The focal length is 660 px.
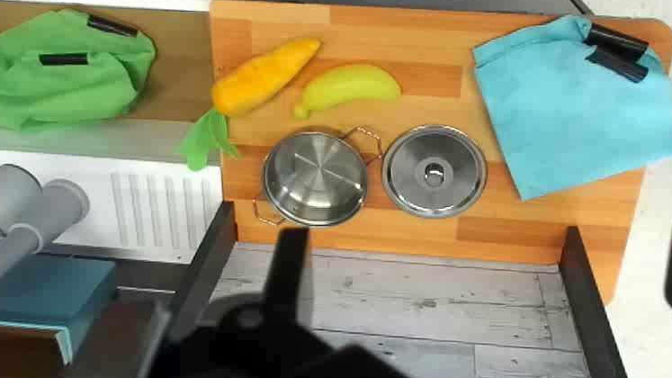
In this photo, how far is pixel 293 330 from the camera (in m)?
0.11

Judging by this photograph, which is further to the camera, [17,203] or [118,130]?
[118,130]

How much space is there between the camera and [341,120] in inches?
23.46

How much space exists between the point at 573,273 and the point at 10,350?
0.53m

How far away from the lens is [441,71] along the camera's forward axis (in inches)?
21.94

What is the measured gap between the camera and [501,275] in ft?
2.04

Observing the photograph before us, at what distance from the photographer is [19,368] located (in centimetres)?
62.9

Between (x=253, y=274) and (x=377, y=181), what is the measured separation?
0.477ft

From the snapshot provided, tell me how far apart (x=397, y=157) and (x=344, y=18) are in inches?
5.29

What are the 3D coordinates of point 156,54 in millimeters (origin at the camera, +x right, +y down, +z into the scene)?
(-185, -140, 697)

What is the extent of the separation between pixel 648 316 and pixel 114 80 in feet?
3.65

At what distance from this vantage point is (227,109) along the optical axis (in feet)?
1.87

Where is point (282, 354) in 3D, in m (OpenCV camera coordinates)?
(-0.008, 0.025, 0.103)

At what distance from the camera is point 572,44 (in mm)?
519

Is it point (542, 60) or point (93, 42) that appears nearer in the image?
point (542, 60)

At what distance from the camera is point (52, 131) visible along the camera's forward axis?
69.2 centimetres

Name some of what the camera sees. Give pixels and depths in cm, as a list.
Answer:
- blue cloth [584, 112]: 54.3 cm
- carrot [264, 77]: 56.0 cm
- lid [433, 172]: 60.5 cm
- green cloth [48, 71]: 68.9 cm
- faucet [41, 222]: 61.5 cm
- pot [314, 178]: 62.5 cm

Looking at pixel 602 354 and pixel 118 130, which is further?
pixel 118 130
